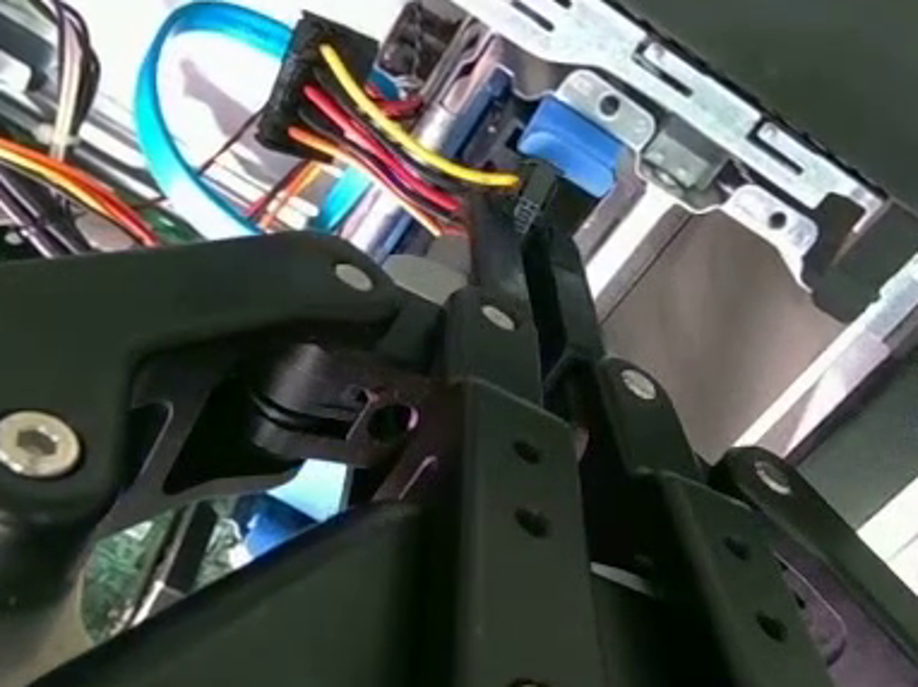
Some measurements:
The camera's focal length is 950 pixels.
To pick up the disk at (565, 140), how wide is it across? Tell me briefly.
That'd be about 0.010 m.
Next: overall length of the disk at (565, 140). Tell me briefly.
around 0.017 m
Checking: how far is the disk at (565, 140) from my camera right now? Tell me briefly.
It's 0.156 m away.
